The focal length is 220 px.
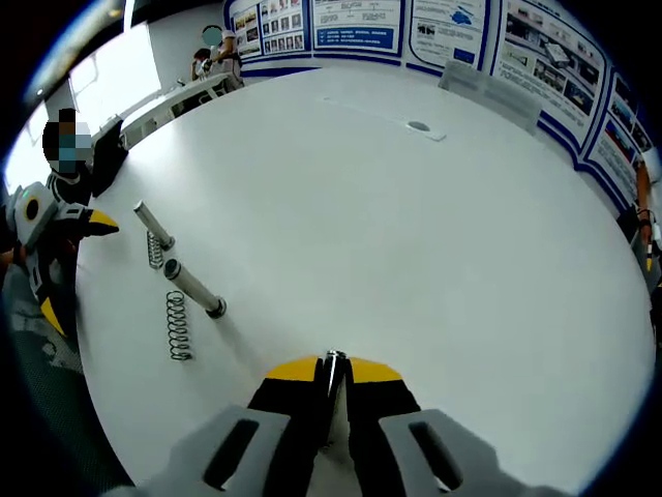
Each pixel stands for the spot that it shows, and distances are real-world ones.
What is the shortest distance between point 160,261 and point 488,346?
0.289 m

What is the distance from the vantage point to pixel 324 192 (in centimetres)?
20.7

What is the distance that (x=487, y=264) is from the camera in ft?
0.525

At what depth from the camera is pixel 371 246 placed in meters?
0.170

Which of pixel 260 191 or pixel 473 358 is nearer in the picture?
pixel 473 358

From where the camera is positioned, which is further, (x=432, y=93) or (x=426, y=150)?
(x=432, y=93)

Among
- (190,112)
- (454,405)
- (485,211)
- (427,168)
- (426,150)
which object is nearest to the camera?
(454,405)

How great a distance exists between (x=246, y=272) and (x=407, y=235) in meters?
0.133

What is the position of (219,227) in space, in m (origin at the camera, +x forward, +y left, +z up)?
(0.184, 0.108, 0.027)

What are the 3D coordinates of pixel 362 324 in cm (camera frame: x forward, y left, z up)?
(13.6, -1.8, -4.4)

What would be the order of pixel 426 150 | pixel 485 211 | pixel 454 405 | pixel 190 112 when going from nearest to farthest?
1. pixel 454 405
2. pixel 485 211
3. pixel 426 150
4. pixel 190 112

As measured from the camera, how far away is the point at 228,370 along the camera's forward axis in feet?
0.384

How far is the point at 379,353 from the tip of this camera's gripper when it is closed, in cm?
2.4

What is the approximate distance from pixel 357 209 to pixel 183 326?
0.177 m

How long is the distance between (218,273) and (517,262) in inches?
10.77

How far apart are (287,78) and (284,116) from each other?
495mm

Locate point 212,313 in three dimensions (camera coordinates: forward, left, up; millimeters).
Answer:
(135, 87, -41)

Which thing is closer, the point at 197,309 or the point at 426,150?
the point at 197,309

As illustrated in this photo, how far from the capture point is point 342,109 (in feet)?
1.143

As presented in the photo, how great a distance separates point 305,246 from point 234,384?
11.5 cm

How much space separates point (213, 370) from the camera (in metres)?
0.116

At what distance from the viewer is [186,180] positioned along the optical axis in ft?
0.768

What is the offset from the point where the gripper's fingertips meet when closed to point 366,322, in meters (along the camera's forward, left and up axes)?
(0.012, -0.017, 0.018)

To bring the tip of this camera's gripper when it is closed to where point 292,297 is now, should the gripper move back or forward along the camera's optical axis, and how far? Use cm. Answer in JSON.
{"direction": "forward", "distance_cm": 2.2}

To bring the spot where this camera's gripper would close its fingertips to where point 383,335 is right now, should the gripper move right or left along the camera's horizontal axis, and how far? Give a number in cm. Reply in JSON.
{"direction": "right", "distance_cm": 2.7}

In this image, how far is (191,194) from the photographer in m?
0.216

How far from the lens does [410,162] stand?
0.241 m
